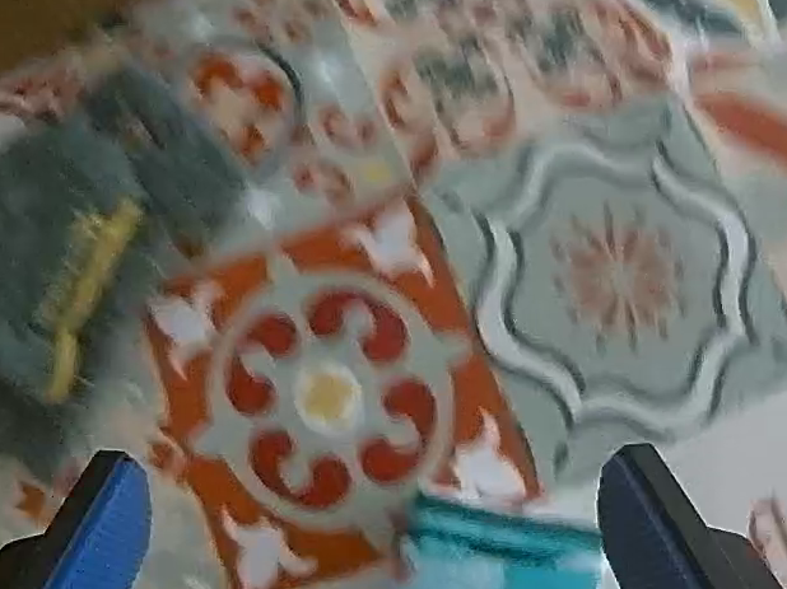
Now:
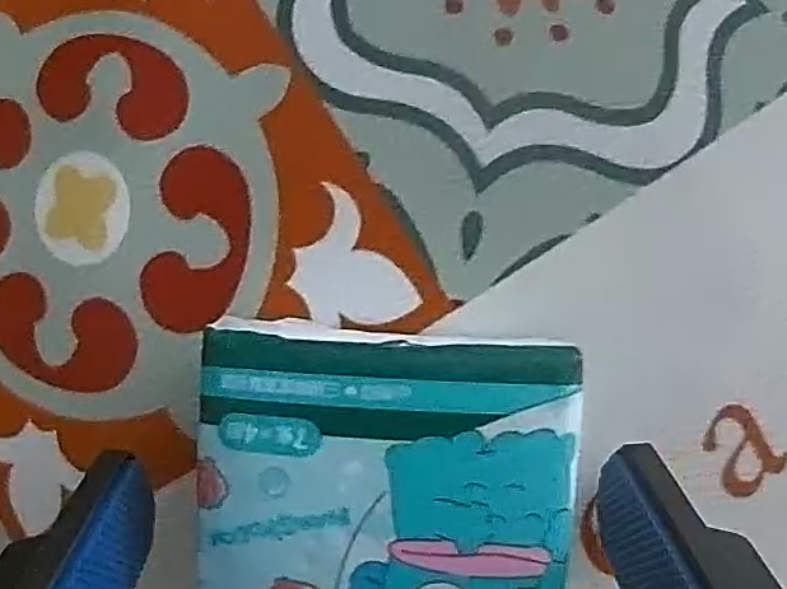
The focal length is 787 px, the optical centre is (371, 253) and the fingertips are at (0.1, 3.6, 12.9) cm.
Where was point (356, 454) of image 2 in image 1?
[488, 565]
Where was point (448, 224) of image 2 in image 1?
[548, 449]
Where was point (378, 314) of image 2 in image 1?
[500, 492]
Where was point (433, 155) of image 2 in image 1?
[547, 407]
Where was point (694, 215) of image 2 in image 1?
[693, 464]
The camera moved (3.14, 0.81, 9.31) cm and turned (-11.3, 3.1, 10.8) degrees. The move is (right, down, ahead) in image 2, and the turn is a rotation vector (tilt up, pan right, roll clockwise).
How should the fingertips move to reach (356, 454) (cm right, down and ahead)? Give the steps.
In image 1: (488, 565)
Lens distortion: too large to triangulate
Estimated depth ≈ 9.9 cm
Right of the camera = (x − centre x) × depth / focal length = (356 − 371) × 9.9 / 787 = -0.2 cm
Down from the camera = (y − centre y) × depth / focal length = (454 − 253) × 9.9 / 787 = 2.5 cm
Offset = (right, down, depth) − fingertips = (-0.2, 2.5, 9.9) − (0.1, 3.6, 12.9) = (-0.3, -1.1, -3.0) cm
Is that point where the fingertips would close? maybe
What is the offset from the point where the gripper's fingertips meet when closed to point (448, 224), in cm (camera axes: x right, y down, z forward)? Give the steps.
In image 1: (548, 449)
Lens distortion: too large to triangulate
Estimated depth ≈ 12.9 cm
Right of the camera = (x − centre x) × depth / focal length = (448 − 371) × 12.9 / 787 = 1.3 cm
Down from the camera = (y − centre y) × depth / focal length = (224 − 253) × 12.9 / 787 = -0.5 cm
Offset = (right, down, depth) − fingertips = (1.3, -0.5, 12.9) − (0.1, 3.6, 12.9) = (1.2, -4.1, 0.0) cm
Is that point where the fingertips would close? no
